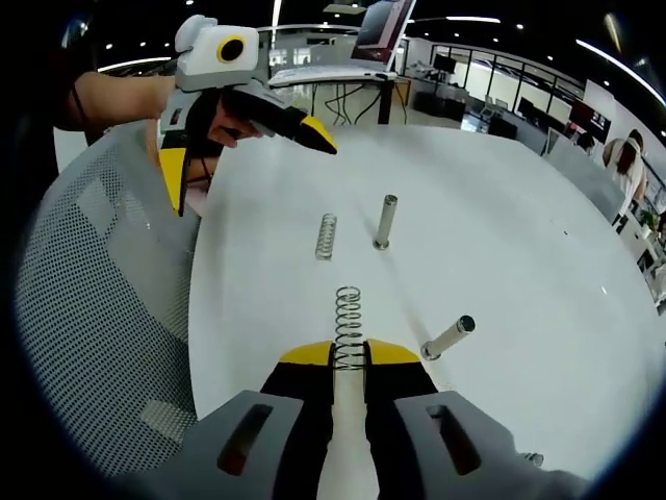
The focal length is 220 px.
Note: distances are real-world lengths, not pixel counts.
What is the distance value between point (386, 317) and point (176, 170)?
18.8 centimetres

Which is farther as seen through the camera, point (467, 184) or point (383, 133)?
point (383, 133)

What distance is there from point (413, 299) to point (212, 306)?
178 mm

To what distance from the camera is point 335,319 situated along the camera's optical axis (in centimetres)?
16.8

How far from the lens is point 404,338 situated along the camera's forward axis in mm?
159

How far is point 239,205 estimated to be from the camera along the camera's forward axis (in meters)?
0.263

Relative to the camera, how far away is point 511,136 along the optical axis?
2944 millimetres

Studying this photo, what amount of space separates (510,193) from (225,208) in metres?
0.503

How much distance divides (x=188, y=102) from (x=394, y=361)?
0.762 ft

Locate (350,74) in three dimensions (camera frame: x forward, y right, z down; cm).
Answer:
(34.4, 1.6, -34.4)

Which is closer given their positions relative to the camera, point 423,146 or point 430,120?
point 423,146

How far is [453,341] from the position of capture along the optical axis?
12.0cm

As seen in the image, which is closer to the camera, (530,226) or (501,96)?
(530,226)

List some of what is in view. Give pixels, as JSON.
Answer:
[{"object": "grey mesh chair", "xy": [95, 314]}]

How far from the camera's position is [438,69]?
311.8cm

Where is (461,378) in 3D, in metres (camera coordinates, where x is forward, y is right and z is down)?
(0.132, 0.094, 0.104)

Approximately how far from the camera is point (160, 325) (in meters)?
0.138

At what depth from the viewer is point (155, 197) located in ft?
0.588
